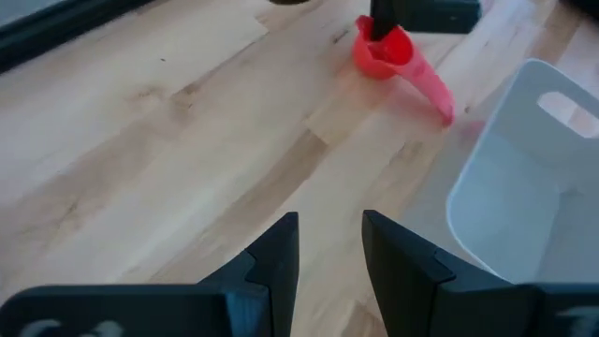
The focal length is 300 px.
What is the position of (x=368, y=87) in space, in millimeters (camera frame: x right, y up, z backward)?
(71, 90, -323)

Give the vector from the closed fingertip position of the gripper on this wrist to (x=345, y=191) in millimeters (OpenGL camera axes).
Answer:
(28, 2, -157)

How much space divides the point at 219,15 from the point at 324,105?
15.2 cm

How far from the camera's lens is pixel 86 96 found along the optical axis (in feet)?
0.83

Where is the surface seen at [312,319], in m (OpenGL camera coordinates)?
(0.008, -0.108, -0.219)

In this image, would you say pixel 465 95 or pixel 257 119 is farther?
pixel 465 95

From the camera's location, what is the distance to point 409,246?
0.07 metres

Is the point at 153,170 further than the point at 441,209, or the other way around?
the point at 153,170

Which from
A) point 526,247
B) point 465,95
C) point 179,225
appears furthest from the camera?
point 465,95

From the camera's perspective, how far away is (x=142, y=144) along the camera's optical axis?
24.7 cm

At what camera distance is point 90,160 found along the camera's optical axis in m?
0.23

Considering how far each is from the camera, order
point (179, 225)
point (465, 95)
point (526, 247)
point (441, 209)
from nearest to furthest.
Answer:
point (441, 209) → point (179, 225) → point (526, 247) → point (465, 95)

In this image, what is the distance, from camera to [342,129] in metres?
0.29

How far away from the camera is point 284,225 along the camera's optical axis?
9.2 centimetres

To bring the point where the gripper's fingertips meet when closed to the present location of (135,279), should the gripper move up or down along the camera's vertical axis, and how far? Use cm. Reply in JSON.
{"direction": "down", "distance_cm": 5.5}

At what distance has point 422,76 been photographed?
262 mm

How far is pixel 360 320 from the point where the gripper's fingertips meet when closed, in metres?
0.15

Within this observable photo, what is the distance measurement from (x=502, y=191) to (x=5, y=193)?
16.44 inches

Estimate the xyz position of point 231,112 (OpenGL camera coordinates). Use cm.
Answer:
(-6.4, 5.3, -27.6)

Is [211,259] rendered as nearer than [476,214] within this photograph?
Yes

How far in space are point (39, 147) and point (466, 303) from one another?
29.4 cm

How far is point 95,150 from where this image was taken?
23.8cm

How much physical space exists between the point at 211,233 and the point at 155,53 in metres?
0.18

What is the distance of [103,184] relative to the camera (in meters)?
0.23

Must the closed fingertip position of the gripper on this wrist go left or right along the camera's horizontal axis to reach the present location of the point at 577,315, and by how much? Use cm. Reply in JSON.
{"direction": "right", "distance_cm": 2.3}

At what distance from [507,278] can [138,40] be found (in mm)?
403

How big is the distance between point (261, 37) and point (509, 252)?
320 mm
